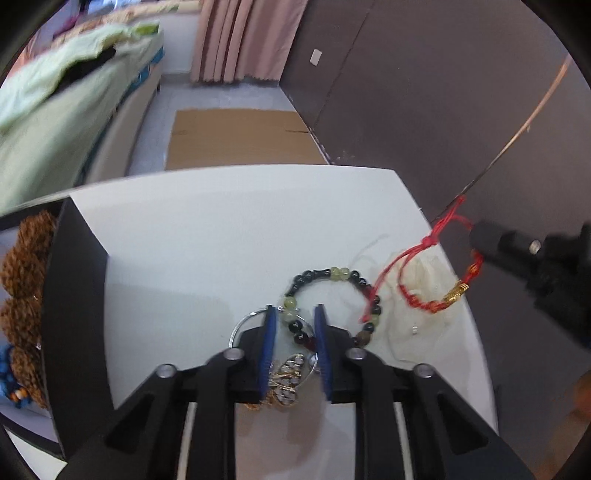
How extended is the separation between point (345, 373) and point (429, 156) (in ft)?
2.130

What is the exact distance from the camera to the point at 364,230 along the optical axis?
7.26 inches

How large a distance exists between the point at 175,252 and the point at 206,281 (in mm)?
29

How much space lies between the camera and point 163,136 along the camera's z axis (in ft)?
2.594

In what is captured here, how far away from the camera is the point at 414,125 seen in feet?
1.733

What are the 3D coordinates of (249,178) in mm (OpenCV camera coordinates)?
(-38, -62, 178)

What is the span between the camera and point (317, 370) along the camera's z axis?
120 mm

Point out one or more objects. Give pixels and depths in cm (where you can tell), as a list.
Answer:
- floor [231, 96]: 109.1 cm
- dark-and-green bead bracelet [332, 274]
- gold butterfly charm [284, 377]: 11.1 cm
- black jewelry box [70, 295]

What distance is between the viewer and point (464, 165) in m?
0.420

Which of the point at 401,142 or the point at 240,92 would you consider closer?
the point at 401,142

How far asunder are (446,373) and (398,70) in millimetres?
812

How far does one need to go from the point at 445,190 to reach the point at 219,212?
1.904 ft

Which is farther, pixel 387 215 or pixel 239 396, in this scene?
pixel 387 215

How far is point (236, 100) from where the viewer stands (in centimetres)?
107.2

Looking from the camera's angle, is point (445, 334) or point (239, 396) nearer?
point (239, 396)

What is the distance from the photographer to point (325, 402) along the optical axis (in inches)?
4.41

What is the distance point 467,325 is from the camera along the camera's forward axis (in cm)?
16.6

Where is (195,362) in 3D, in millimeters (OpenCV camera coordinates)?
(-54, 60, 104)
